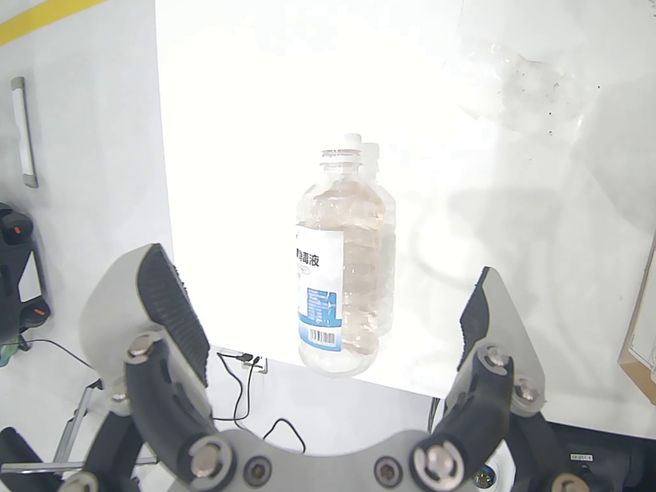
Operator: the white label at <319, 251> how wide
Use centimetres.
Robot: 3.2 centimeters.
Operator: What's the range from the camera to the white label at <319, 251> in centimetres?
Robot: 21.0 centimeters.
Operator: How long does the white label at <319, 251> measure from end to end in centimetres?
Robot: 8.6 centimeters.
